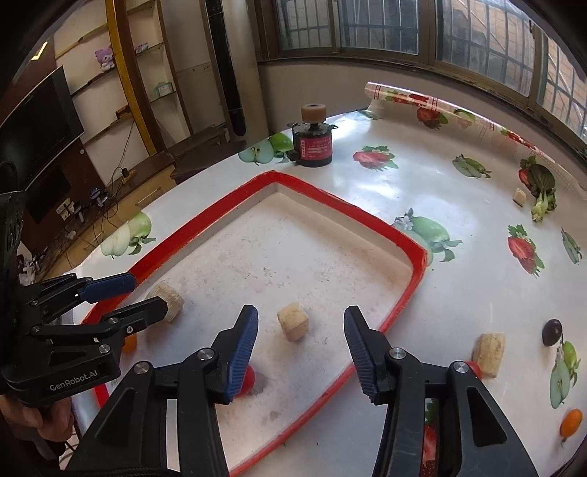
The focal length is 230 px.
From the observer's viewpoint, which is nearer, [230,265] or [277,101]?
[230,265]

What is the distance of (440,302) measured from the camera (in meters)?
0.17

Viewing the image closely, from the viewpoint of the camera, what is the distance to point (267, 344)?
0.16m

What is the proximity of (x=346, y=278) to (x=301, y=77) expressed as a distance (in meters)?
1.75

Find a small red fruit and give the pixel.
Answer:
[473, 368]

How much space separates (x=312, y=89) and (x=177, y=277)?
66.29 inches

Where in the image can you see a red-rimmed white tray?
(415,272)

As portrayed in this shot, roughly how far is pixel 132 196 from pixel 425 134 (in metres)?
1.73

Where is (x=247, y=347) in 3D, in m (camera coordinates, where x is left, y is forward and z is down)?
(0.023, 0.095, 0.043)

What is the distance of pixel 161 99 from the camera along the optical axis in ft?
4.16

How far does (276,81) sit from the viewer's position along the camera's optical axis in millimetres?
1494

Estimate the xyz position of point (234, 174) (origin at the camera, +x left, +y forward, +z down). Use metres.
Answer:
(0.095, 0.309, -0.116)

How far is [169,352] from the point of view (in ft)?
0.53

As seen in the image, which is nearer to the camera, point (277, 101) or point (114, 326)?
point (114, 326)

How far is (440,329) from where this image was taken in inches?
6.06

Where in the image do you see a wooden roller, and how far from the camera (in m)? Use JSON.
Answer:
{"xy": [313, 113], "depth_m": 0.256}

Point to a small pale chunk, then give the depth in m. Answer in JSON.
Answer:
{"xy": [292, 325], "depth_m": 0.149}

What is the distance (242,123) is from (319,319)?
6.168ft

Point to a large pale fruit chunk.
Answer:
(167, 297)

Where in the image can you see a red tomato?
(247, 380)

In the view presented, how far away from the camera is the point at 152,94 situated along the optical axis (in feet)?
3.91

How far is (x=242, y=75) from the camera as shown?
131.1 centimetres
